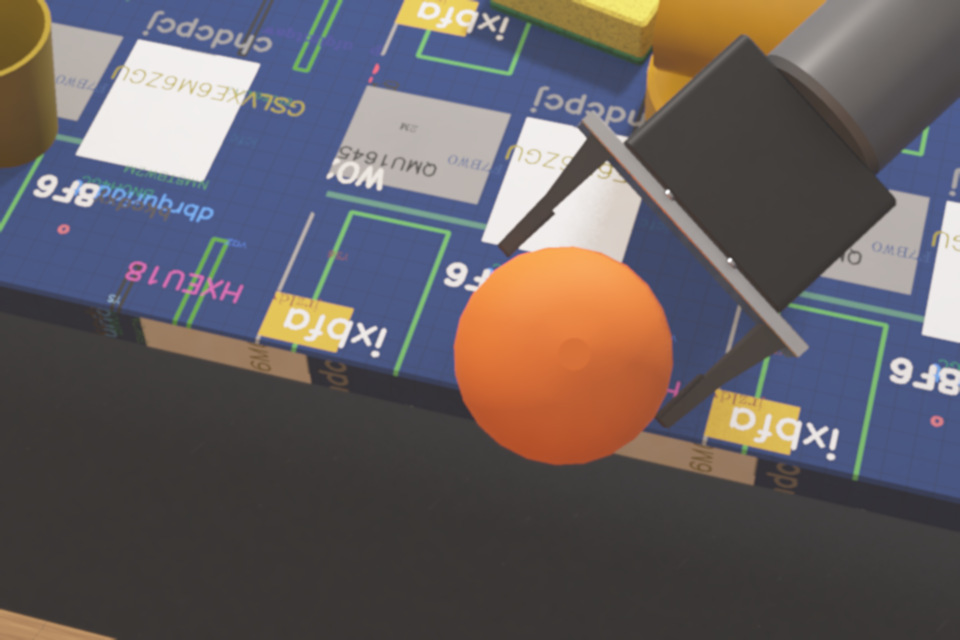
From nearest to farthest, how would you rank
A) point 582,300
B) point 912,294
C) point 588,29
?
point 582,300, point 912,294, point 588,29

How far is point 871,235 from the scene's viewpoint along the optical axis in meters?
1.069

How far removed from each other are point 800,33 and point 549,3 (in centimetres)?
44.4

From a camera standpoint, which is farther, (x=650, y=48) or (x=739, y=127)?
(x=650, y=48)

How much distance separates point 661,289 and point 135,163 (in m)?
0.310

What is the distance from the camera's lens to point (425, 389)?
1.023m

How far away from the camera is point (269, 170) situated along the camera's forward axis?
110.6cm

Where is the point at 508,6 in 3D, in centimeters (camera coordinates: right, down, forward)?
(1.7, -18.9, 116.9)

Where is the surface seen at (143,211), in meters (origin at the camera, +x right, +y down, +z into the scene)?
(-0.189, -0.061, 1.089)

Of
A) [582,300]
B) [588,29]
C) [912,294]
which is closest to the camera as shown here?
[582,300]

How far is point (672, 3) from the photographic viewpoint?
1016 mm

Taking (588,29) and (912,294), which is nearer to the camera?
(912,294)

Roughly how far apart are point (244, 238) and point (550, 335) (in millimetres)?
429

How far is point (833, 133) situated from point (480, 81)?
0.453 metres

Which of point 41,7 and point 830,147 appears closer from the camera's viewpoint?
point 830,147

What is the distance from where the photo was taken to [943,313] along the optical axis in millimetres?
1036

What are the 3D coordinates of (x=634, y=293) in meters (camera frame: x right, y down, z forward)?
(0.055, -0.009, 0.693)

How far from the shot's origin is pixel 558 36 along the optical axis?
116.5cm

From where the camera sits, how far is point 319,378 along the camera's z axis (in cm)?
104.4

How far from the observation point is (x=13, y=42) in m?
1.110

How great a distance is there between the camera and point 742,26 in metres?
1.009

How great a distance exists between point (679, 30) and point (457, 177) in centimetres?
15.8

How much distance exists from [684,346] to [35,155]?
15.24 inches
